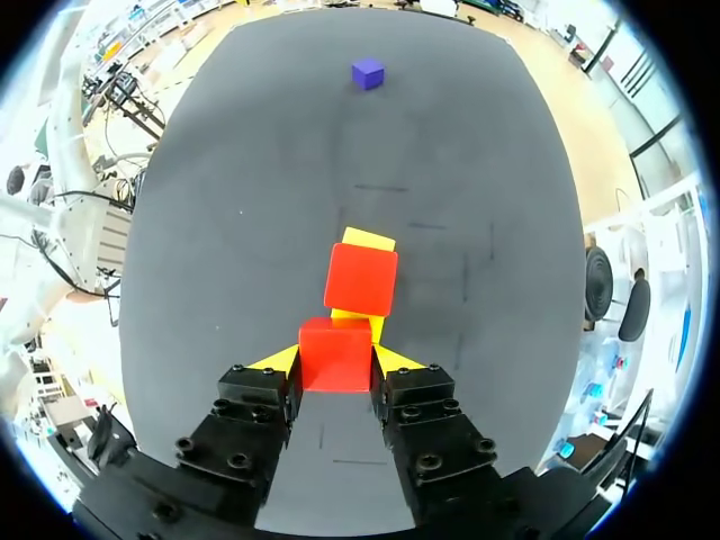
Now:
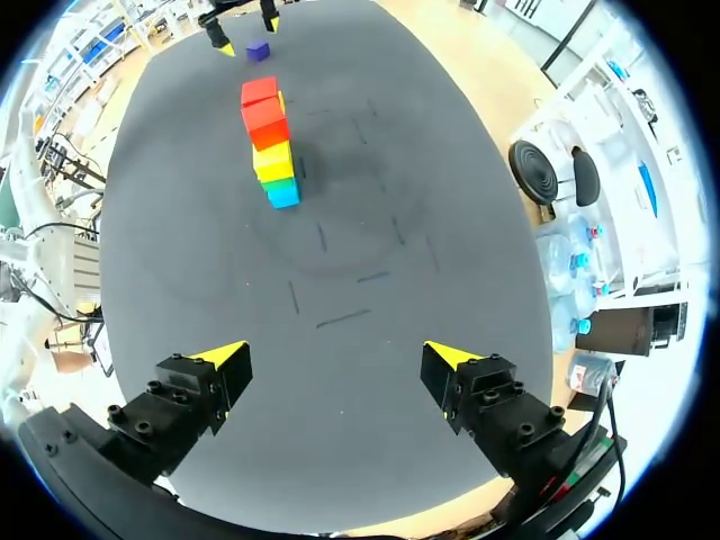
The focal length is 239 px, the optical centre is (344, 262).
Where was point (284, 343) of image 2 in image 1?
[299, 460]
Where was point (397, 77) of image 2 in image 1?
[531, 193]
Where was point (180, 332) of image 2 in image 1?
[199, 406]
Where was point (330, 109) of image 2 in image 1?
[442, 226]
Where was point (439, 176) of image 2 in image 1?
[517, 359]
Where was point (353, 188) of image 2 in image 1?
[427, 359]
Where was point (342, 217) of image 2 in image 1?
hidden
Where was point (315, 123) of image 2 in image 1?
[417, 244]
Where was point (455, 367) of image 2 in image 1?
on the gripper
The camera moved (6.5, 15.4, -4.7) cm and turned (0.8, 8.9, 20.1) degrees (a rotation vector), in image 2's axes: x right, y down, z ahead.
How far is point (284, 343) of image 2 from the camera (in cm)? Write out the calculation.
Same point in image 1: (299, 460)
Lens distortion: too large to triangulate
Depth ≈ 23.9 cm
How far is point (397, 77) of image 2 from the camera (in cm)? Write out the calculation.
Same point in image 1: (531, 193)
Lens distortion: too large to triangulate
Depth ≈ 29.5 cm
